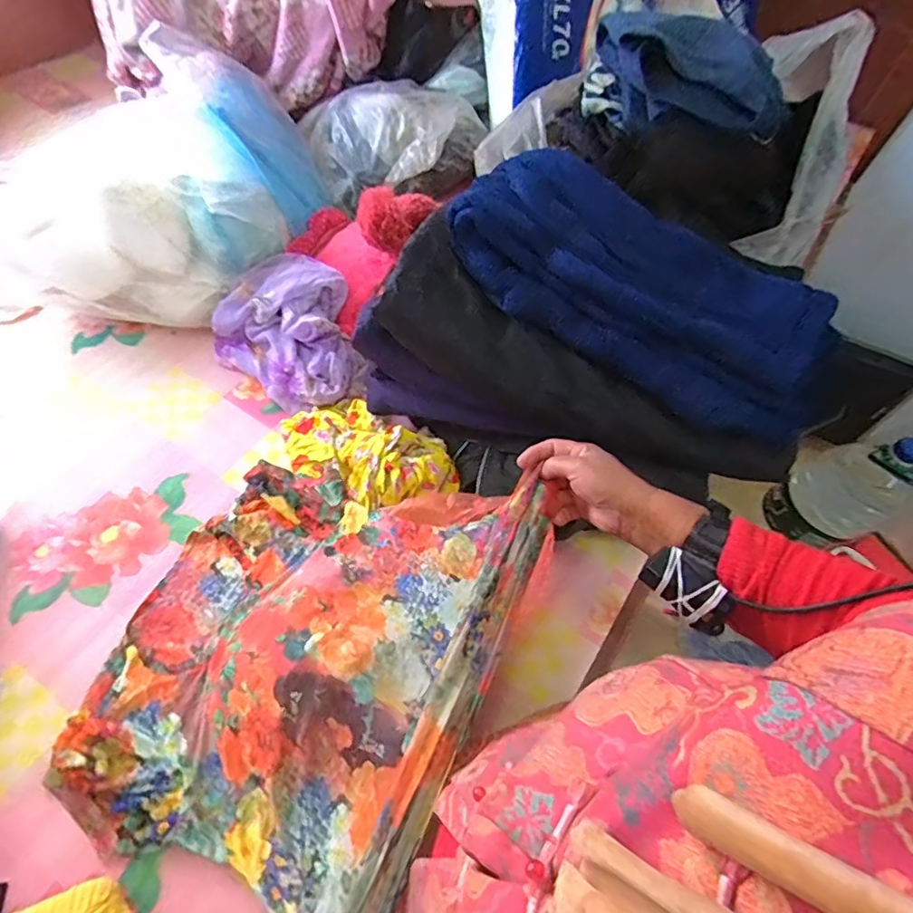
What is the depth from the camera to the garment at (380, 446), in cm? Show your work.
Edge pixels: (298, 413), (456, 492)
Actual span parallel to the image plane ≈ 25.8 cm
Span in pixels = √((456 − 298)² + (492 − 413)²) = 177 px
Focal length ≈ 540 px
Distance from the camera = focal length × actual span ÷ span in pixels = 540 × 25.8 ÷ 177 = 78.7 cm
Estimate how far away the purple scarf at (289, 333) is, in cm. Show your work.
Edge pixels: (289, 253), (289, 413)
Actual span parallel to the image plane ≈ 26.0 cm
Span in pixels = 413 − 253 = 160 px
Distance from the camera = focal length × actual span ÷ span in pixels = 540 × 26.0 ÷ 160 = 87.8 cm
